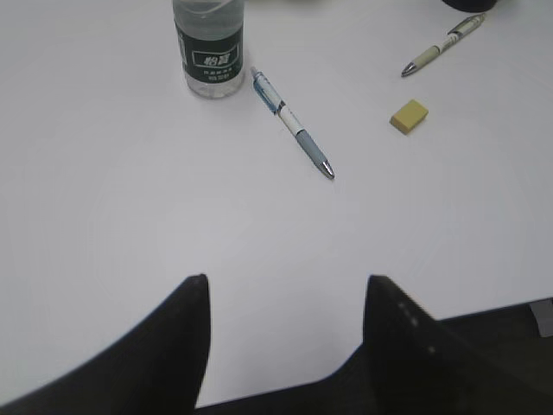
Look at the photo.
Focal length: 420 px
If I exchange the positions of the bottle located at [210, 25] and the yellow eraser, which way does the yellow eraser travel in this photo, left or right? Left.
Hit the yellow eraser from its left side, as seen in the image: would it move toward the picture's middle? No.
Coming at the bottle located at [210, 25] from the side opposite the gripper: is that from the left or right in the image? Left.
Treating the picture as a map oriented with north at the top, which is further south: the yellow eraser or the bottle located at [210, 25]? The yellow eraser.
